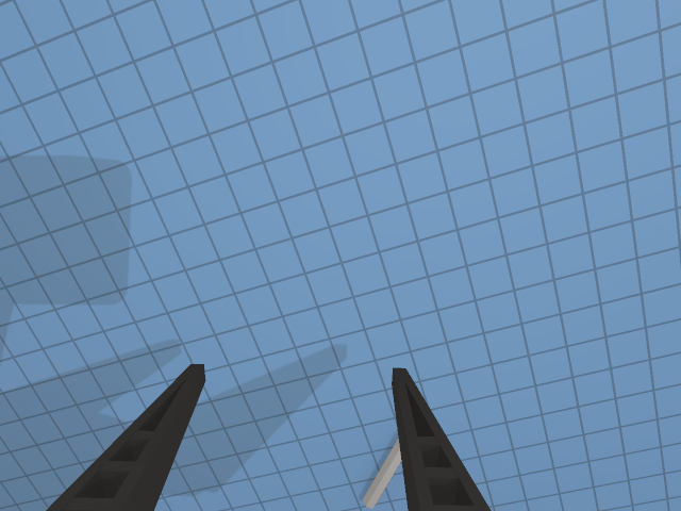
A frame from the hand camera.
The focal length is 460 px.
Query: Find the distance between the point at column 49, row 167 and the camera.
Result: 12.7 cm
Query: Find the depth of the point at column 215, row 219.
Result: 13.0 cm
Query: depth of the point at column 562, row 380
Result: 14.1 cm
